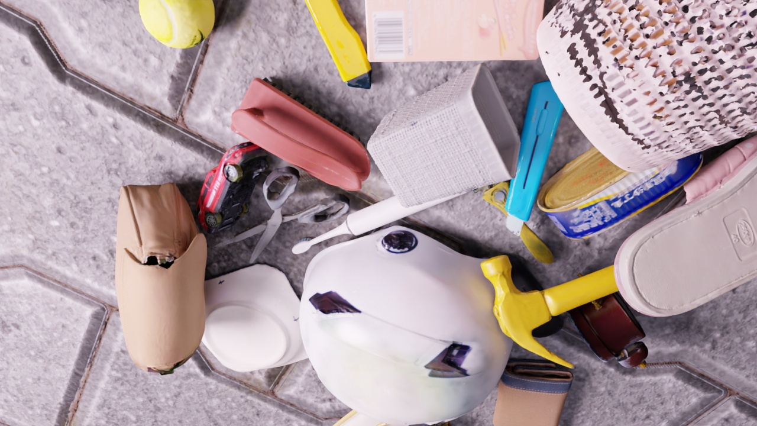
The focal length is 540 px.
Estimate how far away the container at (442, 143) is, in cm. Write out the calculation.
Edges: (382, 175), (509, 112)
Physical span parallel to the image plane ~ 13.4 cm
Apparent span = sqrt((509 - 382)**2 + (175 - 112)**2) = 142 px
Depth = focal length * physical span / apparent span = 540 * 13.4 / 142 = 51.0 cm
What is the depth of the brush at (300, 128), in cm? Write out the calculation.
Edges: (242, 102), (368, 177)
Physical span parallel to the image plane ~ 14.7 cm
Apparent span = sqrt((368 - 242)**2 + (177 - 102)**2) = 147 px
Depth = focal length * physical span / apparent span = 540 * 14.7 / 147 = 54.0 cm
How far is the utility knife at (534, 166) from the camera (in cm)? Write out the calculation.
Edges: (550, 81), (515, 235)
Physical span parallel to the image plane ~ 15.7 cm
Apparent span = sqrt((550 - 515)**2 + (235 - 81)**2) = 158 px
Depth = focal length * physical span / apparent span = 540 * 15.7 / 158 = 53.7 cm
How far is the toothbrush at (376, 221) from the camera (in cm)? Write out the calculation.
Edges: (291, 250), (464, 193)
Physical span parallel to the image plane ~ 20.2 cm
Apparent span = sqrt((464 - 291)**2 + (250 - 193)**2) = 182 px
Depth = focal length * physical span / apparent span = 540 * 20.2 / 182 = 59.9 cm
